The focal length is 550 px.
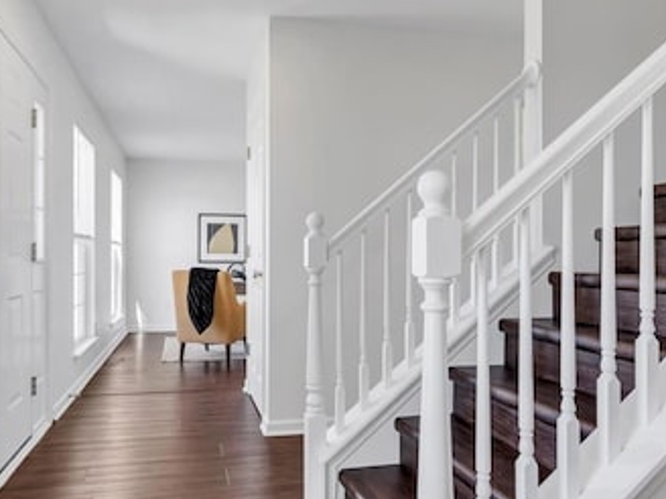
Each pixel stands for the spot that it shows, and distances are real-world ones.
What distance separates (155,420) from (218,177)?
5029 millimetres

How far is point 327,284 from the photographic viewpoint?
3.15 m

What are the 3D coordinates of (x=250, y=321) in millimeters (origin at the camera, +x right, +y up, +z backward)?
(-591, -511, -3831)

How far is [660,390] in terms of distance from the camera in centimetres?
124

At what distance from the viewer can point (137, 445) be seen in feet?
9.01

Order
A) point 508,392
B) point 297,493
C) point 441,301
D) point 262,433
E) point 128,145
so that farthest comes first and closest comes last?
point 128,145, point 262,433, point 297,493, point 508,392, point 441,301

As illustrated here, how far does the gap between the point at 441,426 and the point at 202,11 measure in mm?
2620

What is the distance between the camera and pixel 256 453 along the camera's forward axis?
2684mm

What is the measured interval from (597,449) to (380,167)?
2.21 metres

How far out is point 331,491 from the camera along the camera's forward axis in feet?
6.52

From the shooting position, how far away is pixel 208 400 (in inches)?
144

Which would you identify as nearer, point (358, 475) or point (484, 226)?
point (484, 226)

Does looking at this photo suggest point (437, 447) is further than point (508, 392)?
No

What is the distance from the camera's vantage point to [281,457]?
2.64m

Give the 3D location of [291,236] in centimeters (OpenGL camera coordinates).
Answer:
(-25, 7, -308)

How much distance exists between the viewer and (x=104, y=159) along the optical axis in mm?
5344

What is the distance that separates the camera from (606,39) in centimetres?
241

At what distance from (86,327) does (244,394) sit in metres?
1.76

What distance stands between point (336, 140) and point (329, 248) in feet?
3.89

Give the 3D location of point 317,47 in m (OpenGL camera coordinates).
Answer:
(-0.10, 1.12, -3.12)

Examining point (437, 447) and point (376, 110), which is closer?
point (437, 447)

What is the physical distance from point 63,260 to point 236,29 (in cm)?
181

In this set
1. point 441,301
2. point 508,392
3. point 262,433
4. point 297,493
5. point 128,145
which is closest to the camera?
point 441,301
